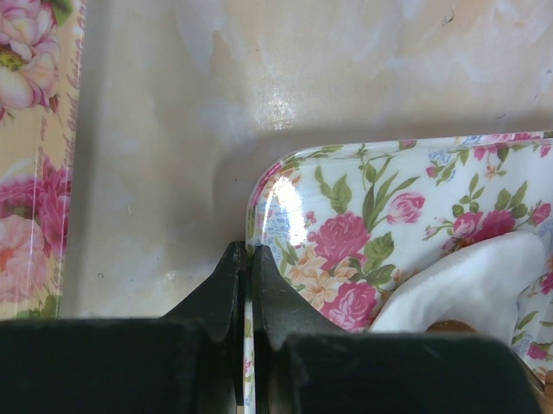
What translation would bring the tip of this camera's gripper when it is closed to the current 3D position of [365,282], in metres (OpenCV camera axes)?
(0.053, 0.016, 0.031)

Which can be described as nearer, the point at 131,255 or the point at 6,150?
the point at 6,150

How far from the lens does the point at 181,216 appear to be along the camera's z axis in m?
0.137

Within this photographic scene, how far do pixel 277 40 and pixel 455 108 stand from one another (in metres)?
0.088

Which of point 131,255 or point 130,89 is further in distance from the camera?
point 131,255

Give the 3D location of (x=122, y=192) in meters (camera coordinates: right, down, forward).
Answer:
(-0.054, -0.005, 0.126)

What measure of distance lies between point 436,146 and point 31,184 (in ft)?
0.505

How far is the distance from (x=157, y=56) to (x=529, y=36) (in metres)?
0.158

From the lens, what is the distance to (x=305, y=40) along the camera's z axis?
0.431 ft

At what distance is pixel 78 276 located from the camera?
130 mm

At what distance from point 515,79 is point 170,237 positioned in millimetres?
166

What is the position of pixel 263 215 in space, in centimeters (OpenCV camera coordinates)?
(-0.5, 0.3, 14.4)

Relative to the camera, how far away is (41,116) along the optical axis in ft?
0.347

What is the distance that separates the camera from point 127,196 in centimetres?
12.7

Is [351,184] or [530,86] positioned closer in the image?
[351,184]

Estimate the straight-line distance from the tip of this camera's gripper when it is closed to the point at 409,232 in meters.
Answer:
0.079

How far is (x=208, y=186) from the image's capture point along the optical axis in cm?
13.7

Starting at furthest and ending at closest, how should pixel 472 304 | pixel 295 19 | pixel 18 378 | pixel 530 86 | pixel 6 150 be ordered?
1. pixel 472 304
2. pixel 530 86
3. pixel 295 19
4. pixel 6 150
5. pixel 18 378

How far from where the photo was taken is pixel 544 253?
8.83 inches

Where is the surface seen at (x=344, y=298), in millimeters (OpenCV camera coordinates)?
(31, 43, 178)

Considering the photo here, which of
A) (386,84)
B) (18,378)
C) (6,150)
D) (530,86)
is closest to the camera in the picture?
(18,378)

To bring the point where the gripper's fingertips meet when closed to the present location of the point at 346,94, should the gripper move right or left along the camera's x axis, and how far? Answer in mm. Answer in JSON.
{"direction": "right", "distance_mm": 38}

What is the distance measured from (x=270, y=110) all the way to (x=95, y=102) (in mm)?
59

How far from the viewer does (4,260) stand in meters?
0.115

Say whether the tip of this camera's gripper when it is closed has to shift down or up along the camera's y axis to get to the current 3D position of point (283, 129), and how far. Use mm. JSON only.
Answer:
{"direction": "up", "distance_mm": 48}

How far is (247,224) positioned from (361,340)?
0.371ft

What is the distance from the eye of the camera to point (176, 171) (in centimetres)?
13.0
